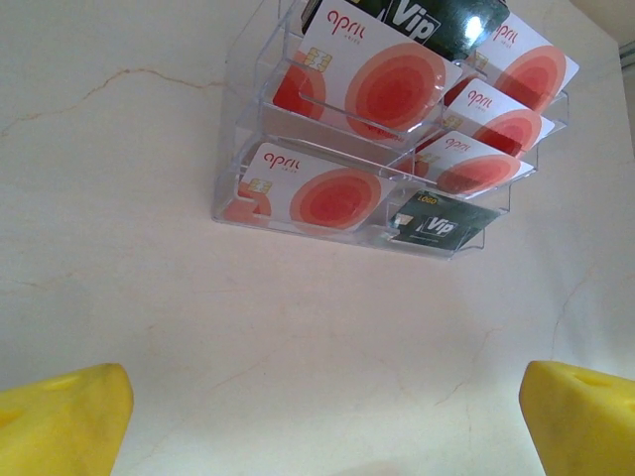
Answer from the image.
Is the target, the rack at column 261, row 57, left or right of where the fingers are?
The rack at column 261, row 57? left.
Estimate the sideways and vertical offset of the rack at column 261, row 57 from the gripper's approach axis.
It's 1.5 inches to the left and 2.7 inches up in the gripper's frame.
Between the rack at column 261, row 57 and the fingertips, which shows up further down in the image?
In the image, the fingertips appear further down.
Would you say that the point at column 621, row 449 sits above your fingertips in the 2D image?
No.
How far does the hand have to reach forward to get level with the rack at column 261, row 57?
About 7.7 inches along the axis.
